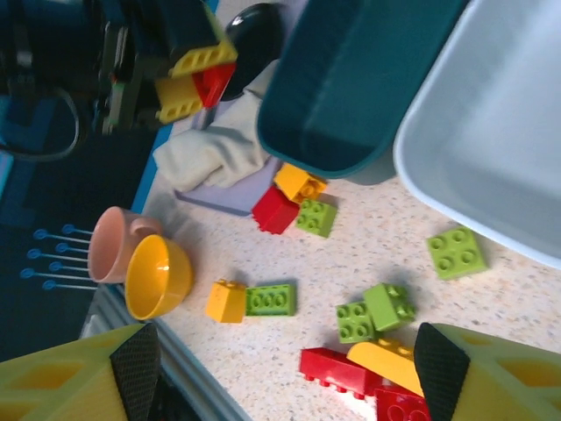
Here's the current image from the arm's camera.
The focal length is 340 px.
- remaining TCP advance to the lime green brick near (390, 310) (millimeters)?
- Around 128 mm
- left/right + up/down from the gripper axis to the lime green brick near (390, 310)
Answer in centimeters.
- 7.9 cm right and 10.5 cm down
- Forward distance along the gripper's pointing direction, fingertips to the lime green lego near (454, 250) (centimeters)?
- Around 14.1 cm
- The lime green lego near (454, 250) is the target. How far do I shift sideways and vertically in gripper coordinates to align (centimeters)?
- 12.2 cm right and 6.0 cm down
